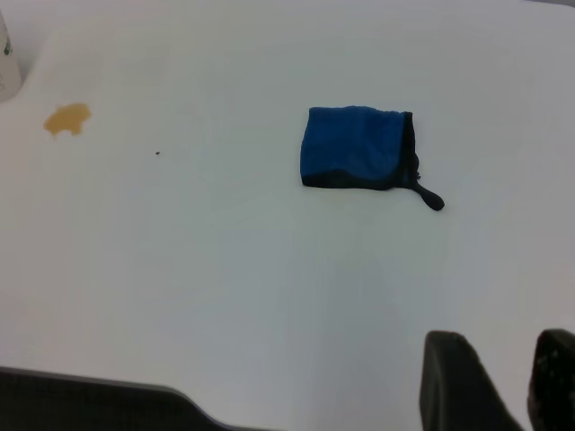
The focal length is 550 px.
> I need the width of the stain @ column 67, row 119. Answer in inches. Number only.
1.9
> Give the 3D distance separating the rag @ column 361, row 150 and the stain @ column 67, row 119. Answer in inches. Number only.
13.0
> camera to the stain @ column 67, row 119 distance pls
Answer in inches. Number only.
24.4
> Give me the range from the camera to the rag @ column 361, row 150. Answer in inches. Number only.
23.1
